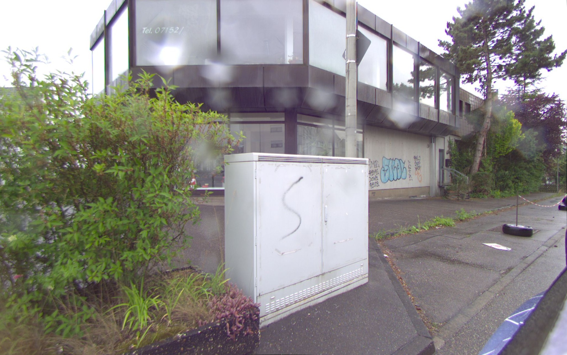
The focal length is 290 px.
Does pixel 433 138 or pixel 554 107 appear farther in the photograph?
pixel 554 107

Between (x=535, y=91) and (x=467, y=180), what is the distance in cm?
2037

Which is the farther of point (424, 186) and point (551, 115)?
point (551, 115)

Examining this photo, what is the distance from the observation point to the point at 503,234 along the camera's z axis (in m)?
7.11

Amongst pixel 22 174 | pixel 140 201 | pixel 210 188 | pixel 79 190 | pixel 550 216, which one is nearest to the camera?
pixel 22 174

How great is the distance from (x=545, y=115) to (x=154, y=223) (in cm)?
2929

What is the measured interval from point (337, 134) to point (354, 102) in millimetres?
10842

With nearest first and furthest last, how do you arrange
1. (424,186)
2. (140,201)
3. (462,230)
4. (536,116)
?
(462,230) → (140,201) → (424,186) → (536,116)

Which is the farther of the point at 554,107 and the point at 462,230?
the point at 554,107

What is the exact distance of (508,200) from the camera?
16145 mm

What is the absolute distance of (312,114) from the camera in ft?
36.4

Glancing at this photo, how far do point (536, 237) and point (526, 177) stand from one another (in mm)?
22119

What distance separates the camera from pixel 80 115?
1.84 metres

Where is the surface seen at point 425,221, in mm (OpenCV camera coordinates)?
(4246, 1314, 8520)

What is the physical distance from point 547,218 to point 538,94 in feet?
62.0

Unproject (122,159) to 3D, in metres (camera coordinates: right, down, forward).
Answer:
(-1.19, -0.10, 2.22)

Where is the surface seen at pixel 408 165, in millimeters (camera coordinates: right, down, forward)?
(7047, -438, 16031)

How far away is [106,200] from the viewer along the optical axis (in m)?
1.81

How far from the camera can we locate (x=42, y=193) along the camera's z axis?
1.81m

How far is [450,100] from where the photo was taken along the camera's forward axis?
1763 cm

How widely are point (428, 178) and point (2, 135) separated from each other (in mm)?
19180

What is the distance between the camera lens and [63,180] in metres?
1.84

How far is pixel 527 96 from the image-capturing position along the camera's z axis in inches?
1063
